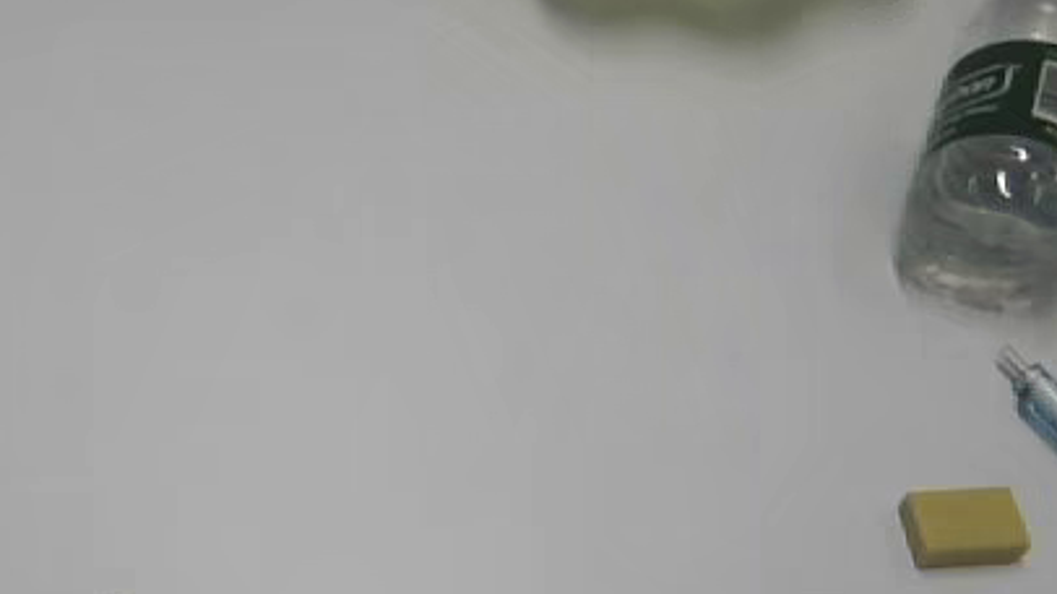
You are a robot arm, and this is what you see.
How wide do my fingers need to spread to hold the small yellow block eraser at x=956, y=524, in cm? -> Approx. 2.2 cm.
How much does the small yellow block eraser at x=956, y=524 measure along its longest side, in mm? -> Approx. 34 mm.
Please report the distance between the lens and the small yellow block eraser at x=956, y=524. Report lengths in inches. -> Approx. 15.2 in.
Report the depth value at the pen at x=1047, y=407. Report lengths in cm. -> Approx. 41.6 cm.
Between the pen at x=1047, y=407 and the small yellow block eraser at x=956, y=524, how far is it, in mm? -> Approx. 61 mm.
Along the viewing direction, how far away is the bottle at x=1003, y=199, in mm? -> Approx. 415 mm.
